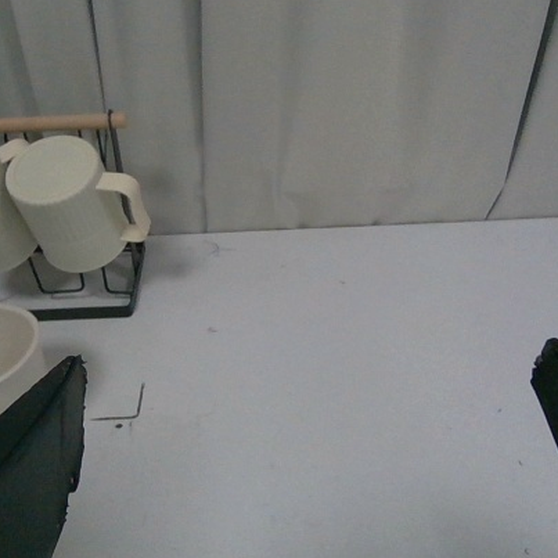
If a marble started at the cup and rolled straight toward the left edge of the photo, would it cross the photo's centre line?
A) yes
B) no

B

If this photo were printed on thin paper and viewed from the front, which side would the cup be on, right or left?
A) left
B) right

A

